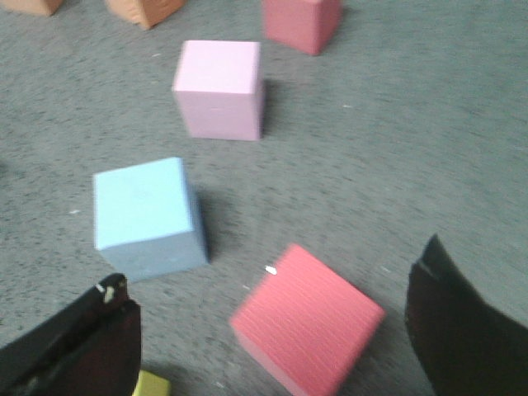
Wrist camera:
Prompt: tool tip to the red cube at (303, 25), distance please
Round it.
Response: About 13 in from the red cube at (303, 25).

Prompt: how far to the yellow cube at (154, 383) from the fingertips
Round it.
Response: About 6 in straight-line.

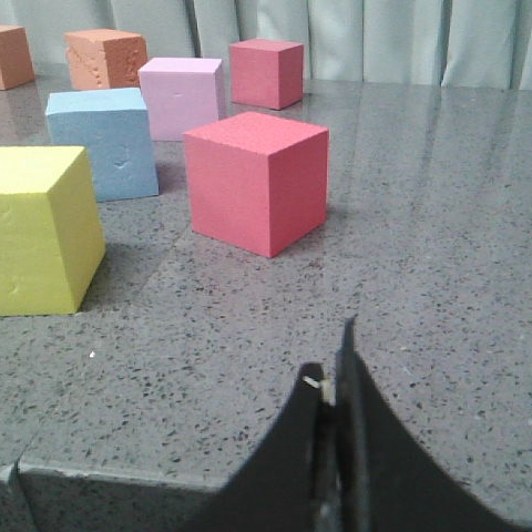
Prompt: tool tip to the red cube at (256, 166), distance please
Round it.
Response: About 7 in from the red cube at (256, 166).

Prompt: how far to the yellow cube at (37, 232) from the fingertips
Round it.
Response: About 7 in straight-line.

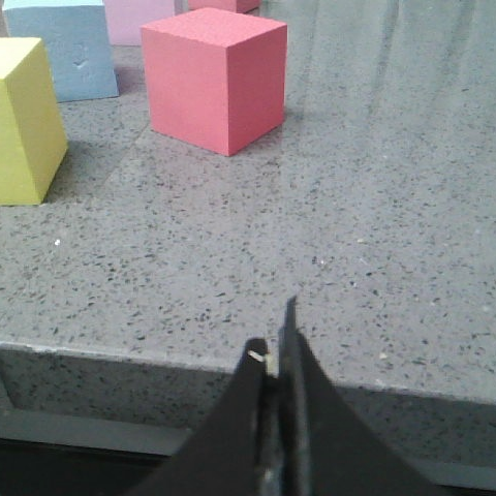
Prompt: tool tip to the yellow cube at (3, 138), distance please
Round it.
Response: About 7 in from the yellow cube at (3, 138).

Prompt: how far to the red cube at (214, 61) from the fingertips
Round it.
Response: About 8 in straight-line.

